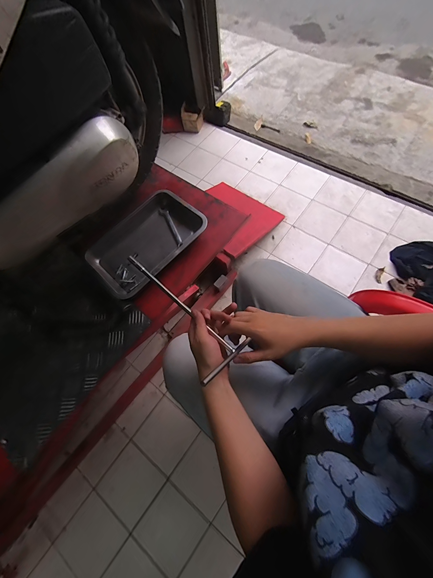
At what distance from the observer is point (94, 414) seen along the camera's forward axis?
101.9 cm

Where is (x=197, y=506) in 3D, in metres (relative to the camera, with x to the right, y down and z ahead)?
(-0.068, 0.785, 0.900)

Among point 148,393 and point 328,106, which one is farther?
point 328,106

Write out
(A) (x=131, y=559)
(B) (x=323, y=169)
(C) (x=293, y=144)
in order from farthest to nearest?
(C) (x=293, y=144) > (B) (x=323, y=169) > (A) (x=131, y=559)

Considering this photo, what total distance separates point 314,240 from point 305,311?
2.648ft

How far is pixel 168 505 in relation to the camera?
0.90 metres

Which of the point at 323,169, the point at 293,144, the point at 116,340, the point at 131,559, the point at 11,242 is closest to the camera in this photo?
the point at 11,242

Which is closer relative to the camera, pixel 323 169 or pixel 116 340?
pixel 116 340

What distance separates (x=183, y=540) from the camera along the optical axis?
864 millimetres

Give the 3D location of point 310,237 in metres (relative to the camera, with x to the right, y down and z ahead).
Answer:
(0.473, -0.257, 1.254)

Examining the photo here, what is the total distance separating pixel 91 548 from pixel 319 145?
2.24 m

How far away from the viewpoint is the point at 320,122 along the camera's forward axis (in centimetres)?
169.3

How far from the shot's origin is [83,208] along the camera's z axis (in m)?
0.45

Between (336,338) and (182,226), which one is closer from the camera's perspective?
(336,338)

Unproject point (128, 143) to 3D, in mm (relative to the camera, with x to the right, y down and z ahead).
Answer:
(-161, -265, 457)

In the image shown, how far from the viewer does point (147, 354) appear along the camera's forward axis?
1.11 m

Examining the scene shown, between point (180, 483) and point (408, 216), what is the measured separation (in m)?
1.57

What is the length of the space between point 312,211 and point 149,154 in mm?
939

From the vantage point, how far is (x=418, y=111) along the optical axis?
5.461 feet

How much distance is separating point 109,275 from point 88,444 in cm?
78.6

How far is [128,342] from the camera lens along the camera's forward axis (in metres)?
0.61

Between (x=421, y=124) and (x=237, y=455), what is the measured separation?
88.16 inches

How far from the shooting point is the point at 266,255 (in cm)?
124.5
